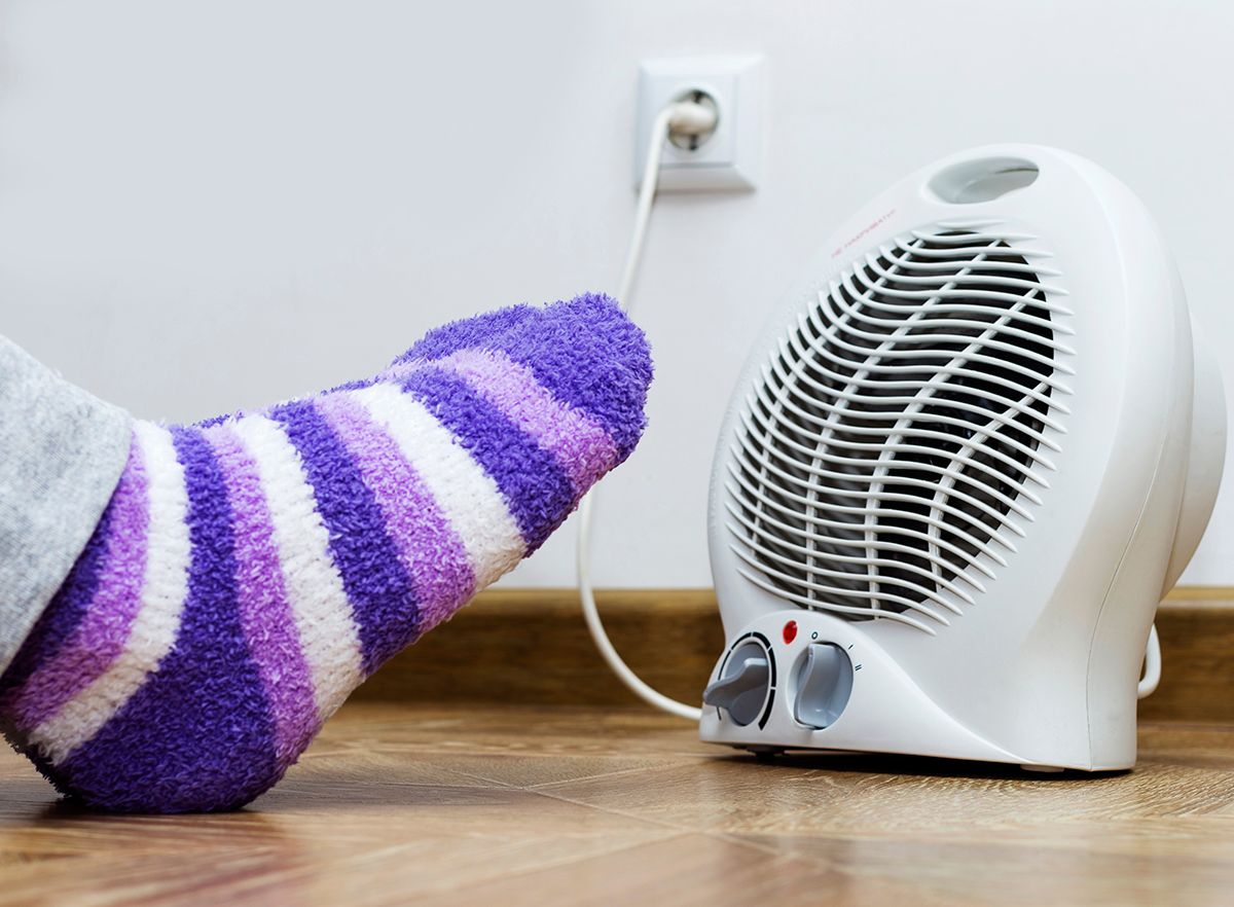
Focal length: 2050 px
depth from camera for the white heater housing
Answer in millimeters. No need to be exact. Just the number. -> 814
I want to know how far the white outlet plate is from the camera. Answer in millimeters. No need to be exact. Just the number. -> 1123
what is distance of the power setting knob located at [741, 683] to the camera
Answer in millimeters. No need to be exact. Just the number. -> 866
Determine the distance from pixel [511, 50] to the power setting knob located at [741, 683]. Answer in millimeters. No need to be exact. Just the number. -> 463
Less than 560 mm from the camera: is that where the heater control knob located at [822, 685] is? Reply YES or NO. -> NO.
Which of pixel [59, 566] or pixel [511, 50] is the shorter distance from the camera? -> pixel [59, 566]
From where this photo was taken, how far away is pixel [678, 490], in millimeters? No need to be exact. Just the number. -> 1131
